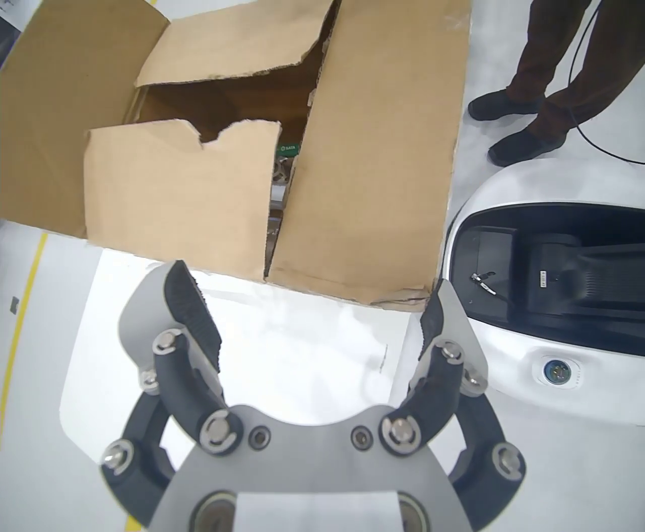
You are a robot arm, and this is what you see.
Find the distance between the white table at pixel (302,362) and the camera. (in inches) 13.2
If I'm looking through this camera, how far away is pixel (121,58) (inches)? 9.4
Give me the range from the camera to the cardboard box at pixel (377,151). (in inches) 6.0
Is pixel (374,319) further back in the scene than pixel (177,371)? yes
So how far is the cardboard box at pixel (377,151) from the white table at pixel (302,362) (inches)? 11.1
